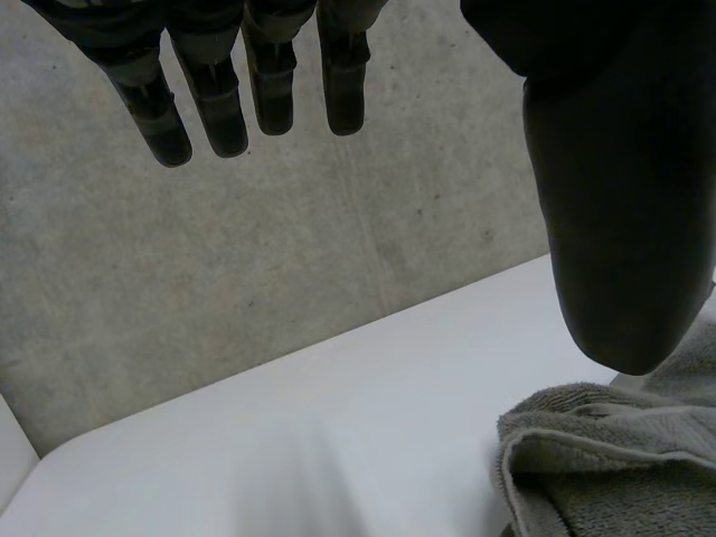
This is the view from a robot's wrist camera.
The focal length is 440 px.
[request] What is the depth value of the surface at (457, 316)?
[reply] 67.5 centimetres.
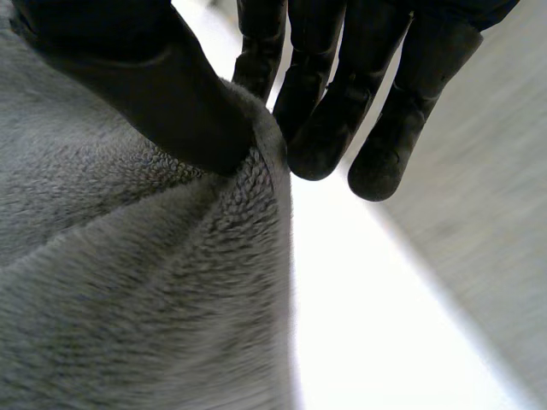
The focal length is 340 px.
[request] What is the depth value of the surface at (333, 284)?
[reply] 39.6 centimetres.
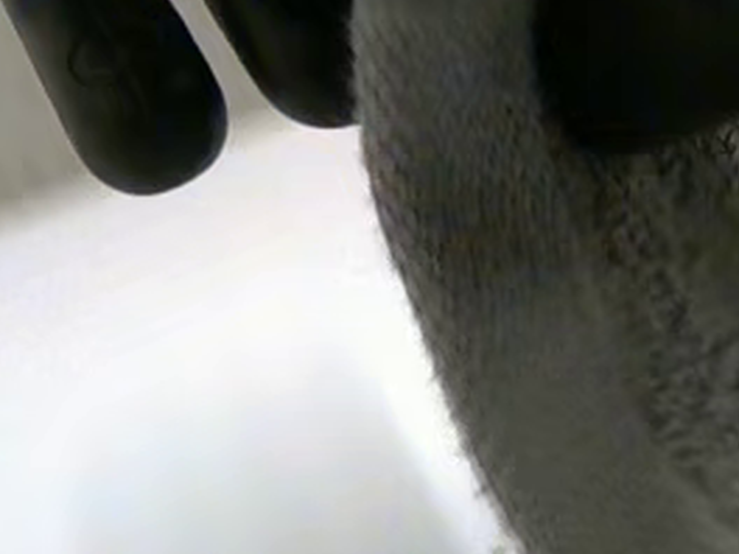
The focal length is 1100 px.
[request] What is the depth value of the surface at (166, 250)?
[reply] 50.7 centimetres.
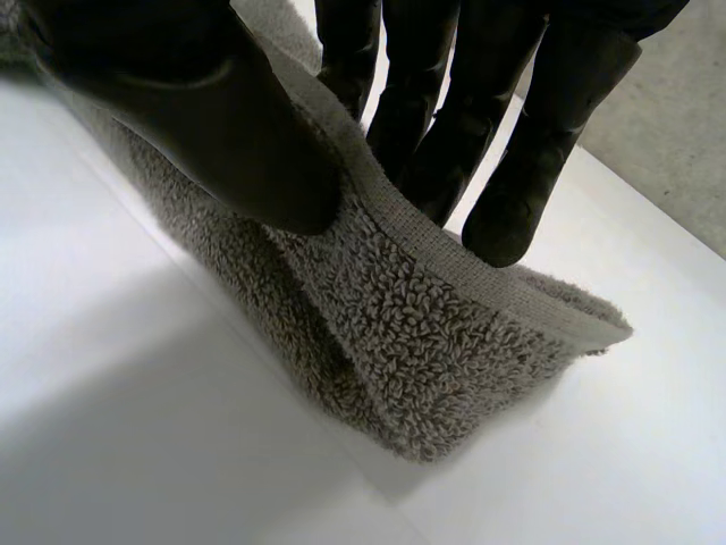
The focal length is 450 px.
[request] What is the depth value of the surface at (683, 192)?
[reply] 50.9 centimetres.
